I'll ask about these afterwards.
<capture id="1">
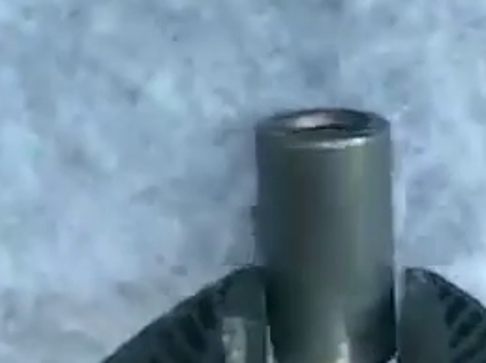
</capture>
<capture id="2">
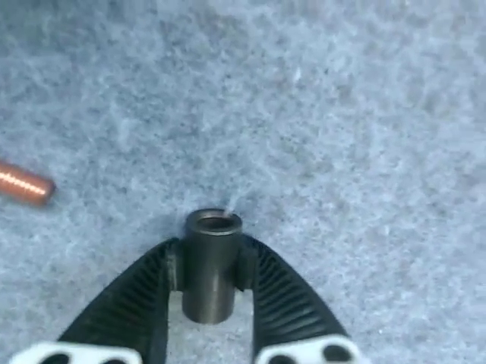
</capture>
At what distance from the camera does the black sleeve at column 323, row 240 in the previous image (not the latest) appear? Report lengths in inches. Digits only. 4.3
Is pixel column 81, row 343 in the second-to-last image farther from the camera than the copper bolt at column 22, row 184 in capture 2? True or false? true
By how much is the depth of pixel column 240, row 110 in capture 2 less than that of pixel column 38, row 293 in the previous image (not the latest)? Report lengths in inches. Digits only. 0.9
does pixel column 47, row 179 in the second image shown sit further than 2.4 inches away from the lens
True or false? true
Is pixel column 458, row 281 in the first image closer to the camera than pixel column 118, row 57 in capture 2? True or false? false
